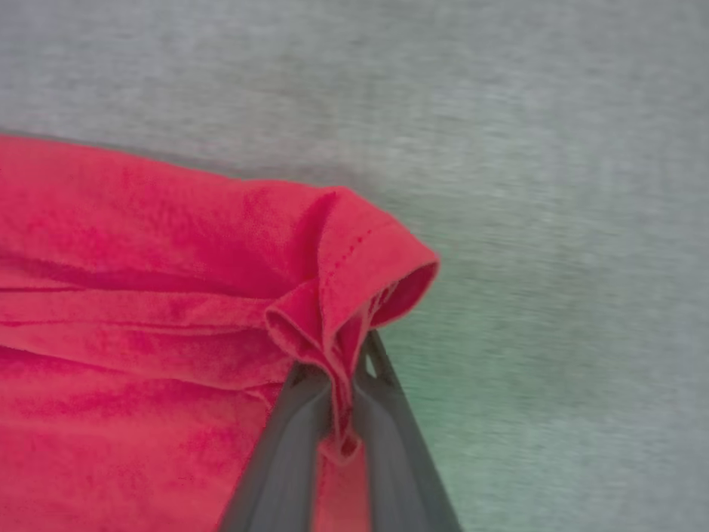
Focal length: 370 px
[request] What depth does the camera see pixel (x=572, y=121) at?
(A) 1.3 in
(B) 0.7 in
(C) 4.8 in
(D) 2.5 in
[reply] C
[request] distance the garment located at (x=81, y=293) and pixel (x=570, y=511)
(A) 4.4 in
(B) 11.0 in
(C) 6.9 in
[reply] C
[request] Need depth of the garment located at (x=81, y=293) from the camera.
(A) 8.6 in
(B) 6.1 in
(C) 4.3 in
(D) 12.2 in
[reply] C
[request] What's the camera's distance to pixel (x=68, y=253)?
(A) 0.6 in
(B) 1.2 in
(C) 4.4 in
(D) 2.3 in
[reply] C
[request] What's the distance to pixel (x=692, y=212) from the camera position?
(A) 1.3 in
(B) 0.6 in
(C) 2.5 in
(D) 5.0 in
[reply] D
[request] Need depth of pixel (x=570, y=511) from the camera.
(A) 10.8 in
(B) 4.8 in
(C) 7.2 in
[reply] B
